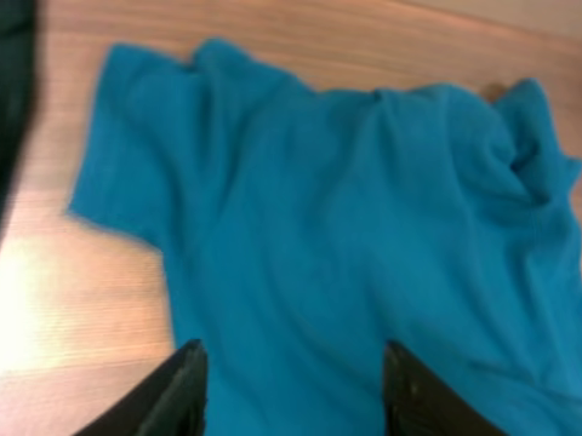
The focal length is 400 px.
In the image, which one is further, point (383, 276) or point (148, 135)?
point (383, 276)

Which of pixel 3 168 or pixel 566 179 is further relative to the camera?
pixel 566 179

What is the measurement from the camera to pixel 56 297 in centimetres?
29.6

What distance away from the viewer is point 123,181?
12.35 inches

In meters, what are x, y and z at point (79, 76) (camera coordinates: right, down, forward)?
(-0.179, -0.119, 0.333)

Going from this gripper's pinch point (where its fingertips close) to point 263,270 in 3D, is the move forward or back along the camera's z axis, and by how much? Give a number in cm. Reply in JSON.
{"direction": "forward", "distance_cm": 25.2}

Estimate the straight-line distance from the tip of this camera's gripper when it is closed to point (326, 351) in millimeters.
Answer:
271

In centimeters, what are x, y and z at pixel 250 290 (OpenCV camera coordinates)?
(-3.5, 6.2, 34.0)

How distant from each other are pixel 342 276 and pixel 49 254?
24.4 centimetres

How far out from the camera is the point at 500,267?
432 millimetres

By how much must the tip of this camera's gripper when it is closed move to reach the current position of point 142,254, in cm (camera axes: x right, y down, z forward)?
(-12.1, -0.4, 22.6)

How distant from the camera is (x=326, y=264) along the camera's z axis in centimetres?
36.7

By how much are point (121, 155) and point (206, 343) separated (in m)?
0.165

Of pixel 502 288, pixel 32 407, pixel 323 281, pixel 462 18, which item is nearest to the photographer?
pixel 32 407

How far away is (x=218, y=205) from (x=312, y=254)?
9.6 centimetres

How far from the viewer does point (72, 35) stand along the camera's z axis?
33.9cm

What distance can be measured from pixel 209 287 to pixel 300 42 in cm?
26.6

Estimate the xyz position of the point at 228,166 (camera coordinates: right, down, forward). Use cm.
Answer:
(-5.5, -4.6, 35.2)

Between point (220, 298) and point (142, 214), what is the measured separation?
92 millimetres

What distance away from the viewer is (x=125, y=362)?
0.989ft

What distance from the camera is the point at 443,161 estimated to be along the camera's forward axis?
0.417 metres

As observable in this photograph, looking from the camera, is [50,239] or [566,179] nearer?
[50,239]

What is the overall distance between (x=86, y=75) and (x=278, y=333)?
0.901 feet

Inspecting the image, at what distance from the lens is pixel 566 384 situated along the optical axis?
0.427m

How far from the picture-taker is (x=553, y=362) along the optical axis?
42.7 cm

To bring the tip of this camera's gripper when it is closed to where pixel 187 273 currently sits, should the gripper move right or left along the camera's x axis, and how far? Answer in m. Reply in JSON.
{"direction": "left", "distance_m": 0.085}

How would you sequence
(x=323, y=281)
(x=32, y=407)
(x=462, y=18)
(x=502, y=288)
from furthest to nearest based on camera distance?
(x=462, y=18) → (x=502, y=288) → (x=323, y=281) → (x=32, y=407)
